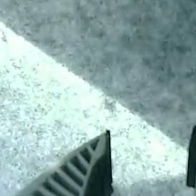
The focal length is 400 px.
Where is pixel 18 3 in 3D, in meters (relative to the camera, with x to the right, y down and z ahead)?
(-0.031, -0.038, 0.166)

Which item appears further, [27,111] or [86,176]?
[27,111]

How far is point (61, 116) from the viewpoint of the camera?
0.17 metres

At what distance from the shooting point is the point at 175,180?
0.16m

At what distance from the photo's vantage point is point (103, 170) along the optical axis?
0.390 feet

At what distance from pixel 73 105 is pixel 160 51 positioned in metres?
0.04

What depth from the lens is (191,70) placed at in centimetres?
15.0

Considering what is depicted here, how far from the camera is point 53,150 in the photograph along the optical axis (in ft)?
0.57

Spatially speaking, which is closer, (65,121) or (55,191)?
(55,191)

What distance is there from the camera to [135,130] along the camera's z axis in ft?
0.53

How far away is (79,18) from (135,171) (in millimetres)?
66

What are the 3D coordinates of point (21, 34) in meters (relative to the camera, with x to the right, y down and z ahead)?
(-0.031, -0.026, 0.168)

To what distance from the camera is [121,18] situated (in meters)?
0.15

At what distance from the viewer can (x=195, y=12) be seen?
0.15 meters

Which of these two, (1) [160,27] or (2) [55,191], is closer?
(2) [55,191]

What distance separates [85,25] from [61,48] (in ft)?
0.04

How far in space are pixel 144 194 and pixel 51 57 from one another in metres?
0.07

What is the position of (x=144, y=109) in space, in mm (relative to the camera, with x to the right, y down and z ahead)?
(19, 5, 159)

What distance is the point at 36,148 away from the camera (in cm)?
17.7

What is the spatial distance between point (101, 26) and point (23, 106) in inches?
1.90

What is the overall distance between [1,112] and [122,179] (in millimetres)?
59
